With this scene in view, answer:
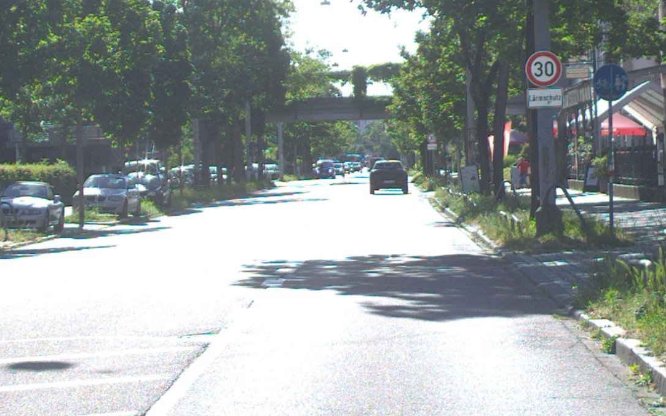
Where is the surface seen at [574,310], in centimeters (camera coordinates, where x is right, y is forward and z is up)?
(225, 1956, -94)

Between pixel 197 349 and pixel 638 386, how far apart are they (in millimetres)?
3780

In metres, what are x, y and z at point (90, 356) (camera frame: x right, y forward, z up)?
(-1.76, 15.27, -1.06)

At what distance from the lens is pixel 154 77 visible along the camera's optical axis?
7372 cm

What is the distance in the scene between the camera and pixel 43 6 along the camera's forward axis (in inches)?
1928

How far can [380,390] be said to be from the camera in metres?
13.0

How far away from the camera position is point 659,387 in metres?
13.2

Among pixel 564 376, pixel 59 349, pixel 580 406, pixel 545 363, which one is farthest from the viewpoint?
pixel 59 349

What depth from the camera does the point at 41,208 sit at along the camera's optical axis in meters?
52.1

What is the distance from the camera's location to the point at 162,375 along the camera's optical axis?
13.9m

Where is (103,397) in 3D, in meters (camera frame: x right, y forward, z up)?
(-1.38, 12.69, -1.13)

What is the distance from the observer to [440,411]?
39.4 ft

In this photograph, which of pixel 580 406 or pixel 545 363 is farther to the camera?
pixel 545 363

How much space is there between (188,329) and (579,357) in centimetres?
395

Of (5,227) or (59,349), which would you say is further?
(5,227)

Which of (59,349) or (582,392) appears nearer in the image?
(582,392)

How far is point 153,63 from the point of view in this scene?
74.2 m

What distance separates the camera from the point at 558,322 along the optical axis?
18078mm

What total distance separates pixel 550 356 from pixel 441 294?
6634 mm

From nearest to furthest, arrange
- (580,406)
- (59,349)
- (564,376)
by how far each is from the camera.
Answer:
(580,406) → (564,376) → (59,349)

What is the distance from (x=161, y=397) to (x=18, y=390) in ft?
3.32

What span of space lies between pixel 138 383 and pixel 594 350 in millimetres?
3733

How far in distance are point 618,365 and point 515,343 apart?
1663 mm
